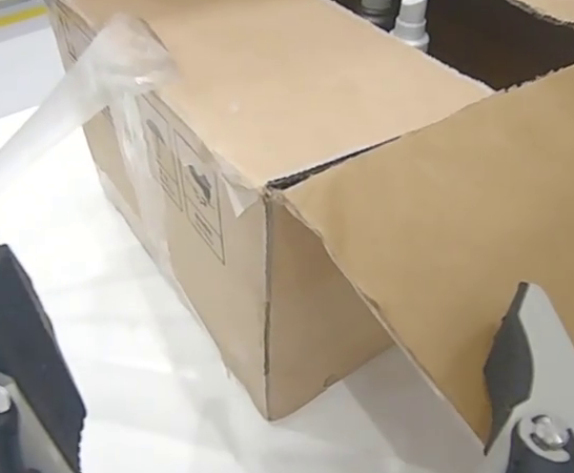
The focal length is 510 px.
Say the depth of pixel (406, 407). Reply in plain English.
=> The range from the camera to pixel (406, 407) is 10.9in.
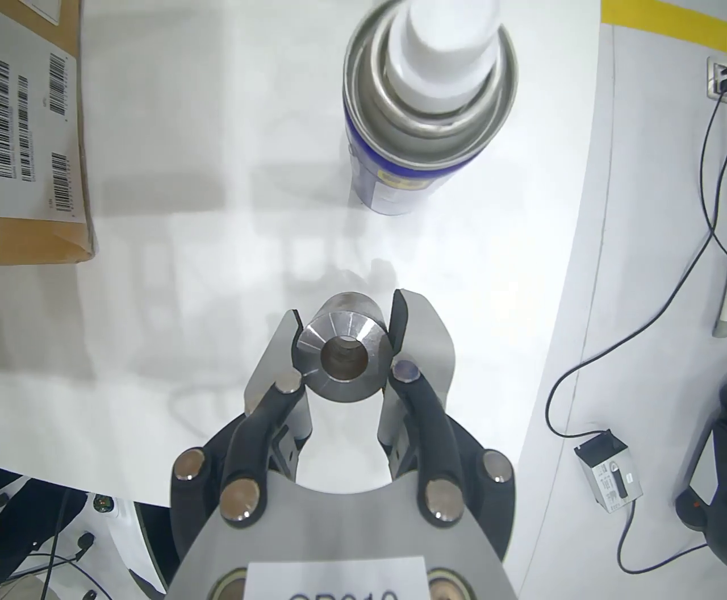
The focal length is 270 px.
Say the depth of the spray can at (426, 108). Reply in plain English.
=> The range from the camera to the spray can at (426, 108) is 2.4in.
